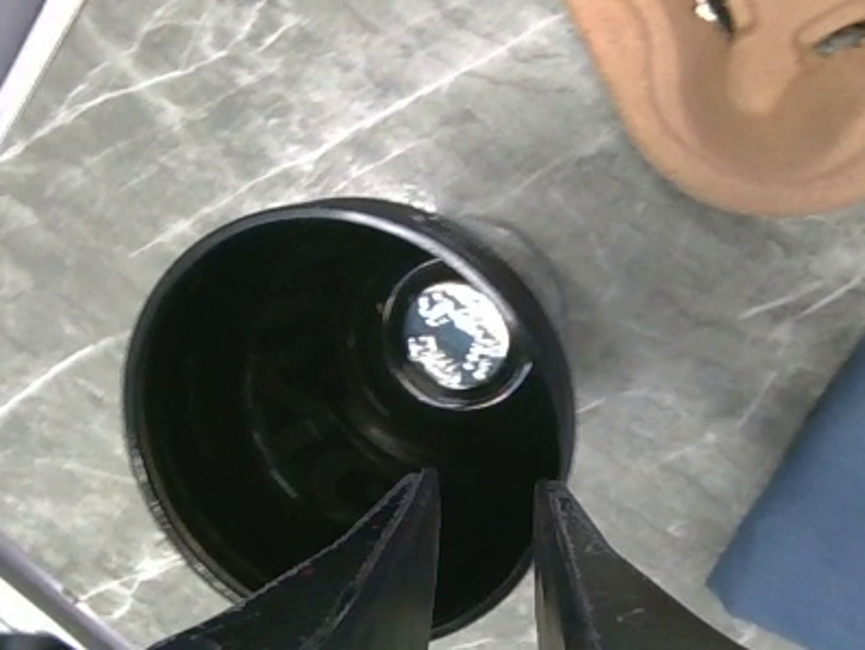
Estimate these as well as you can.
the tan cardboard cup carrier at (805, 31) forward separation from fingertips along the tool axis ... 116 mm
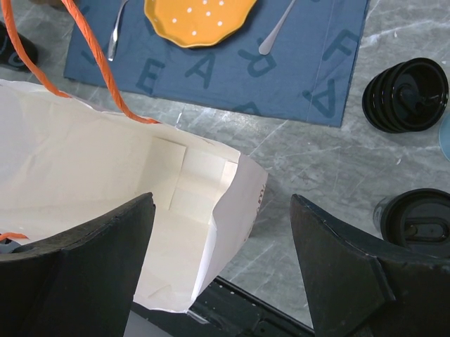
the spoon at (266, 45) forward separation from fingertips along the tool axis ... 348 mm
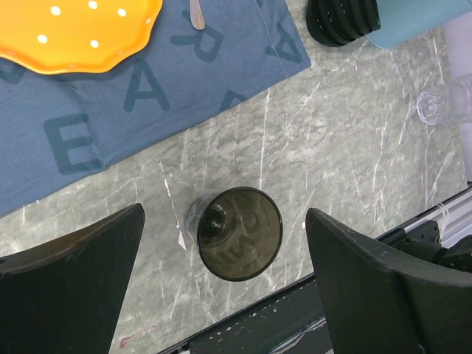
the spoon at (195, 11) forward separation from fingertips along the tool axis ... 287 mm
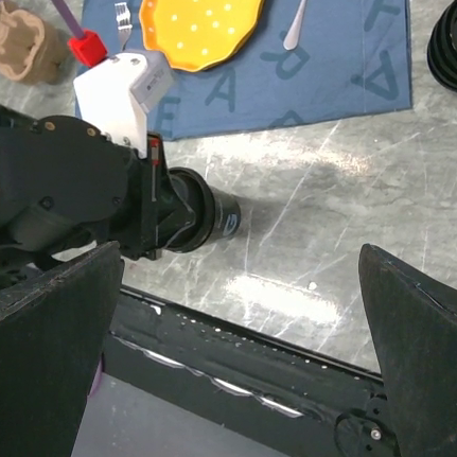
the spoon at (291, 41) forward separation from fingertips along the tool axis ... 407 mm
